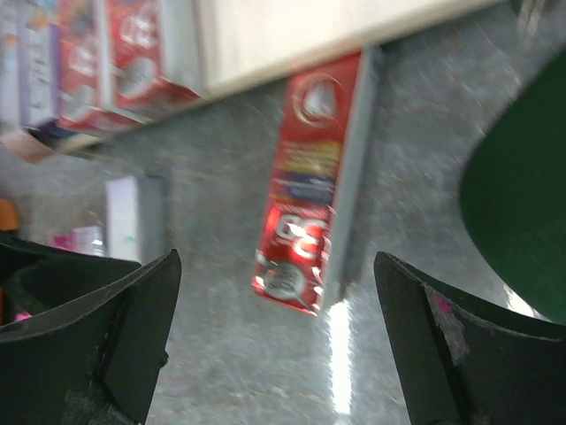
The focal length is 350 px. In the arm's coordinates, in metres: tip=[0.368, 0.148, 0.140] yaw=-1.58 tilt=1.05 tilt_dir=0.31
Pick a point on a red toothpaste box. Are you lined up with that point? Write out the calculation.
Red toothpaste box: at (327, 119)
Where the gripper would land, going straight down: (361, 254)
Gap right in the picture ≈ -0.008 m
Gap up in the picture ≈ 0.092 m
Picture right, in the arm's axes = (cos(yaw), sin(yaw)) = (cos(-1.58), sin(-1.58)) = (-0.009, -1.000)
Picture up, in the arm's axes = (-sin(yaw), cos(yaw)) = (1.000, -0.009)
Move = gap right × picture right + gap up × picture up = -0.008 × (-0.009, -1.000) + 0.092 × (1.000, -0.009) = (0.092, 0.007) m
Goal = tip + move = (0.368, 0.148) + (0.092, 0.007) = (0.460, 0.155) m
Distance to move = √(0.092² + 0.007²) = 0.092 m
Lined up (within 0.02 m)? 0.092 ≥ 0.02, so no
